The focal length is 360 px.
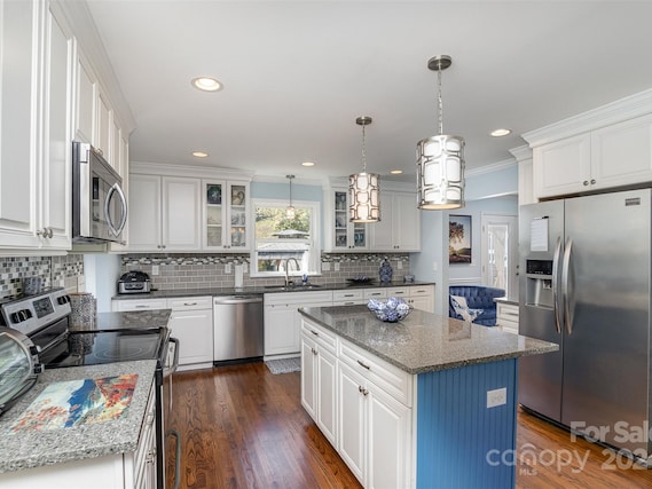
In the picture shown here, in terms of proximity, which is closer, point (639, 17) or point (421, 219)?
point (639, 17)

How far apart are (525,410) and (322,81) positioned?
307cm

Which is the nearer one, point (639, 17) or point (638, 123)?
point (639, 17)

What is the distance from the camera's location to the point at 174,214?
4213mm

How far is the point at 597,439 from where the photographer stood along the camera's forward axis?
8.14ft

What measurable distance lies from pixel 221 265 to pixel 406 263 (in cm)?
288

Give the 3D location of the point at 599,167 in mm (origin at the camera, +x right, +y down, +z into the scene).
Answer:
(1955, -549, 2576)

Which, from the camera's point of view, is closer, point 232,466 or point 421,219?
point 232,466

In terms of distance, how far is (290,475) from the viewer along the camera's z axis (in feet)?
7.07

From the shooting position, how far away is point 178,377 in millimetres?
3811

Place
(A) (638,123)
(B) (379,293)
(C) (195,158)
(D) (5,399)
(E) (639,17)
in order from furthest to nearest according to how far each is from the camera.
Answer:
(B) (379,293) → (C) (195,158) → (A) (638,123) → (E) (639,17) → (D) (5,399)

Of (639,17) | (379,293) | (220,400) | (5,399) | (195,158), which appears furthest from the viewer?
(379,293)

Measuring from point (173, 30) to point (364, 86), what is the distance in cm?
108

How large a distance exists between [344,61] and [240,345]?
335 cm

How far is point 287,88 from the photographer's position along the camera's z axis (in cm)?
220

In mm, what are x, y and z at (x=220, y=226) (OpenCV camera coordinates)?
(-1328, -231, 4473)

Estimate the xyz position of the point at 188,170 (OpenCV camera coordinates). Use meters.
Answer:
(-1.65, -0.89, 4.25)

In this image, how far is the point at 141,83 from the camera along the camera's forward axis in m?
2.13

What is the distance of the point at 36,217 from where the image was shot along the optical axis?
3.55 ft

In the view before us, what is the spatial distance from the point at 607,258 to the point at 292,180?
12.0ft

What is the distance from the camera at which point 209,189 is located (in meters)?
4.42

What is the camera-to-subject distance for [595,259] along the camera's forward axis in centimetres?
250

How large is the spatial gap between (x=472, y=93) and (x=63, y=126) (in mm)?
2191
